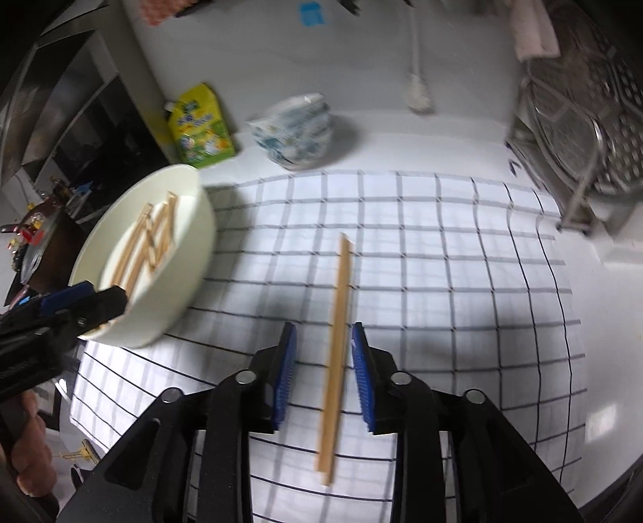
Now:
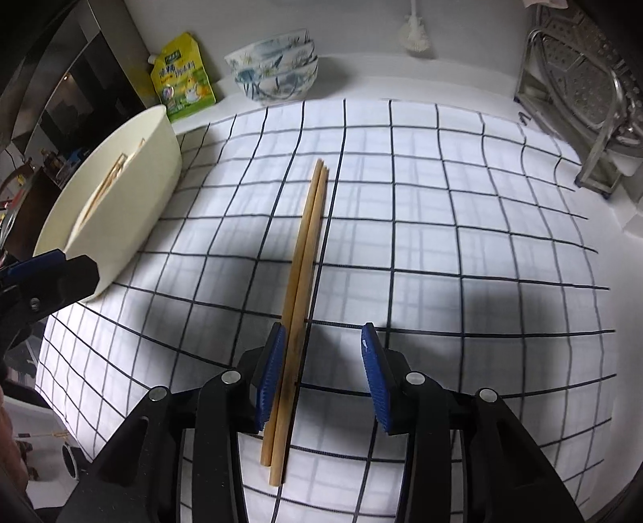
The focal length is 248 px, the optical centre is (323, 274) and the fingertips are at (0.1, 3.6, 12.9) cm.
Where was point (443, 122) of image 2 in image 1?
[442, 193]
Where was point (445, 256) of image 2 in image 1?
[442, 314]
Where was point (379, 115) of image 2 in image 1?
[389, 189]
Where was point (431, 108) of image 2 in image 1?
[432, 180]
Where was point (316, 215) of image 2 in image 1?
[343, 284]
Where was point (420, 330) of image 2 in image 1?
[423, 370]
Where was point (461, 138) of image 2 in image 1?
[457, 207]
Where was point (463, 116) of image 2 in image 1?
[459, 186]
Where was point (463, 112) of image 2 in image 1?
[459, 181]
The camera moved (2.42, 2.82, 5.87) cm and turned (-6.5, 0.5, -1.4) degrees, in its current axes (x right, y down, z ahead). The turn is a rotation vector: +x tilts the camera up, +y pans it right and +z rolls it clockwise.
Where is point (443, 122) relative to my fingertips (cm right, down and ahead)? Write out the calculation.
Match in image 1: (442, 193)
Lens distortion: too large to triangulate
Depth ≈ 18.7 cm
Right of the camera ≈ 11.7 cm
Down from the camera ≈ -14.8 cm
Offset = (right, down, depth) − fingertips = (11.7, -14.8, 18.7) − (0.1, 3.6, 12.9) = (11.6, -18.4, 5.8) cm
Between the fingers? no
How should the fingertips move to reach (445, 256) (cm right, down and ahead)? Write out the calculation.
Match in image 1: (442, 314)
Lens distortion: too large to triangulate
Depth ≈ 15.4 cm
Right of the camera ≈ 8.4 cm
Down from the camera ≈ -1.3 cm
Offset = (right, down, depth) − fingertips = (8.4, -1.3, 15.4) − (0.1, 3.6, 12.9) = (8.3, -4.9, 2.5) cm
Between the fingers? no
